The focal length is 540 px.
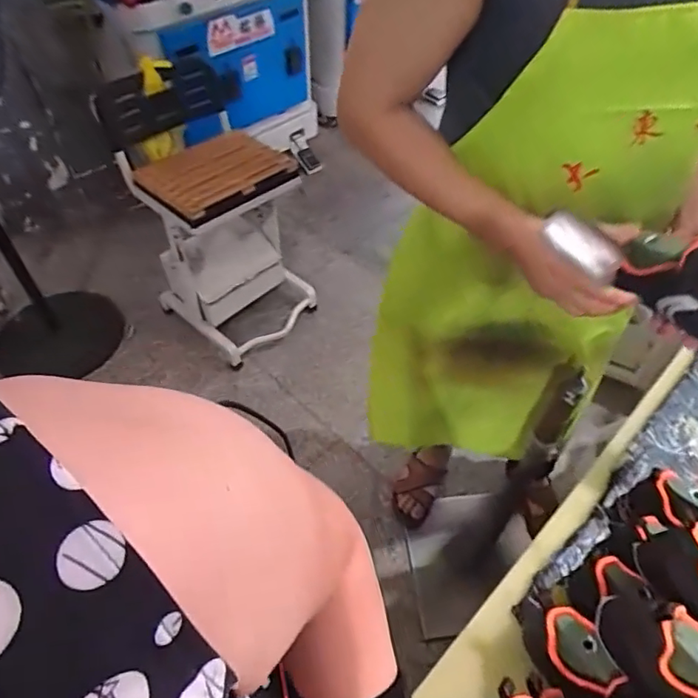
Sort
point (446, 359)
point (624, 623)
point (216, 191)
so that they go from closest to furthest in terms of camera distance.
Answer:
point (624, 623) < point (446, 359) < point (216, 191)

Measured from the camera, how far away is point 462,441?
48.47 inches

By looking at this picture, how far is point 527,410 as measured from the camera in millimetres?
1083

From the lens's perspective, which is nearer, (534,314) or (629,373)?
(534,314)

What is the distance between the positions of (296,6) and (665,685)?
7.851 feet

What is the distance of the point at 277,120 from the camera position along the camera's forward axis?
2.319 m

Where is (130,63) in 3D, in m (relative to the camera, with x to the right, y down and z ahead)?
(-0.822, -1.072, 2.044)

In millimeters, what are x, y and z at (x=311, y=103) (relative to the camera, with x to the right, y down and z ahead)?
(-165, -1085, 2398)

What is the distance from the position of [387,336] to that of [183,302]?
1.073m

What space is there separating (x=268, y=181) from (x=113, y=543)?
1.468m

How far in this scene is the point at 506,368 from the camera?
1012 millimetres

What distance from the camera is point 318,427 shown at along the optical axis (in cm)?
170.3

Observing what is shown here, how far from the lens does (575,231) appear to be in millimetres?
646

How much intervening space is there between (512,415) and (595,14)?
757mm

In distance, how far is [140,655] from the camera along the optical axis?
6.32 inches

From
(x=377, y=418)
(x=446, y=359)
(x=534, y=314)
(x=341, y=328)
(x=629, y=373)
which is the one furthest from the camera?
(x=341, y=328)

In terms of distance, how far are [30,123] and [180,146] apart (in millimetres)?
904

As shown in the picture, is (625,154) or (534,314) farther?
(534,314)

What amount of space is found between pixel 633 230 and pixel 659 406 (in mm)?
330

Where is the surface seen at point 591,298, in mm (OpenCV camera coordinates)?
(301, -63, 675)

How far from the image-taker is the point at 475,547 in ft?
4.725

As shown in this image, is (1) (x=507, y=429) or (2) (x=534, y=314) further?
(1) (x=507, y=429)

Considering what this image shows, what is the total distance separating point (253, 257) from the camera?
1912mm
